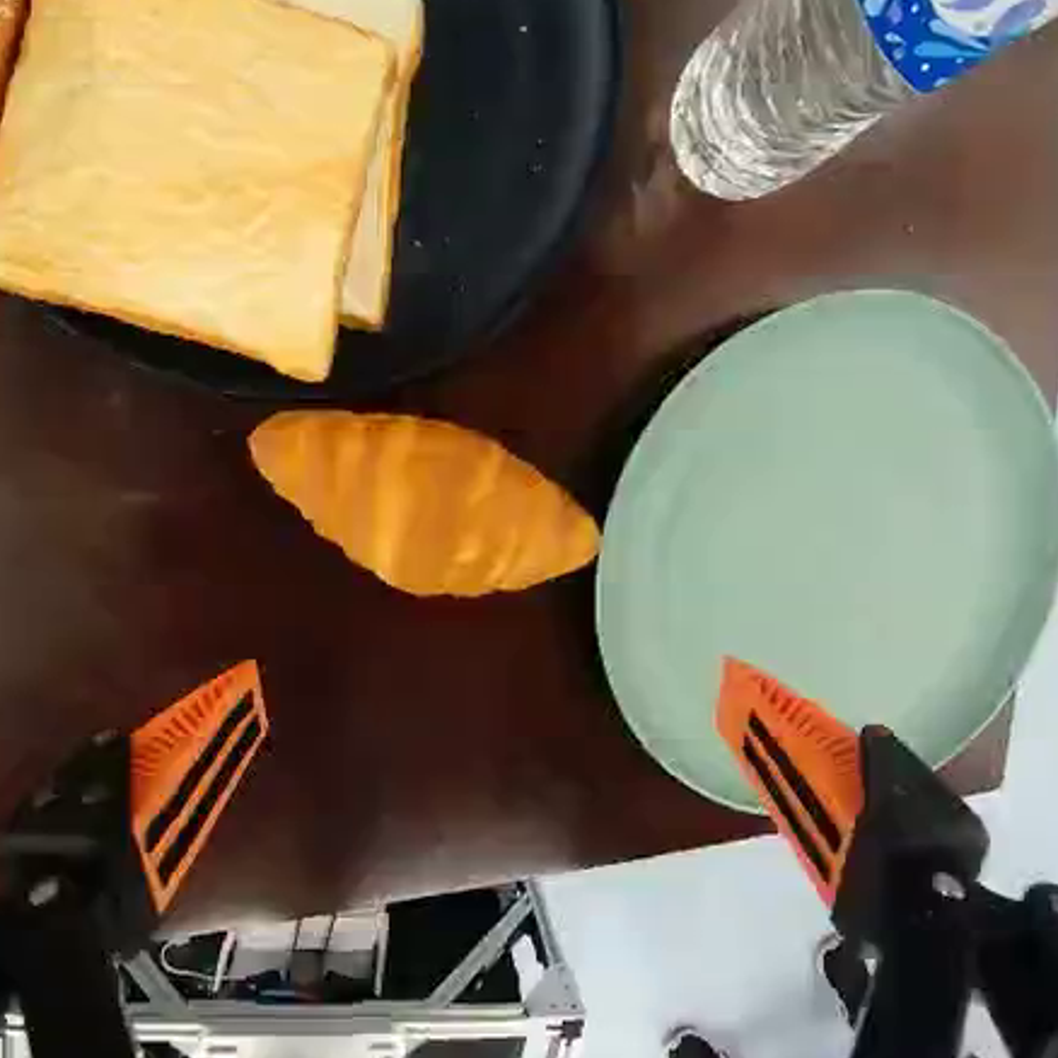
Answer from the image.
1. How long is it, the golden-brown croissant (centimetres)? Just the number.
12
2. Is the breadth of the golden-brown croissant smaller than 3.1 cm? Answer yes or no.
no
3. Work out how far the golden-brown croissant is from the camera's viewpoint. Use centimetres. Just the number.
21
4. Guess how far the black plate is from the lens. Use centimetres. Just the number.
22
